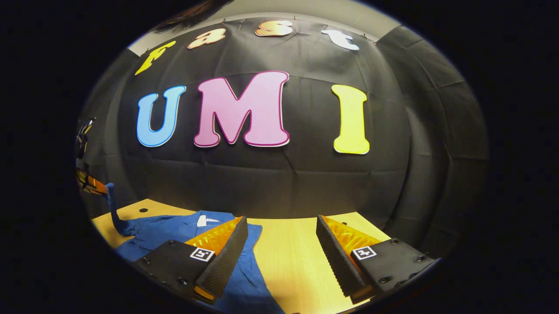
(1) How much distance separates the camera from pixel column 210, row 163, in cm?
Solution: 44.4 centimetres
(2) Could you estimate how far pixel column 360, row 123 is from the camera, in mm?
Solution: 437 millimetres
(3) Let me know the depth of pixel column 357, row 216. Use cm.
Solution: 47.7 centimetres
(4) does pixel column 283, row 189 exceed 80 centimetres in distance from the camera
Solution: no
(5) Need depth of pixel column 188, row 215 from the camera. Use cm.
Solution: 45.1 centimetres
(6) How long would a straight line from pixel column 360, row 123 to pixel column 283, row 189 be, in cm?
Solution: 39.0 centimetres
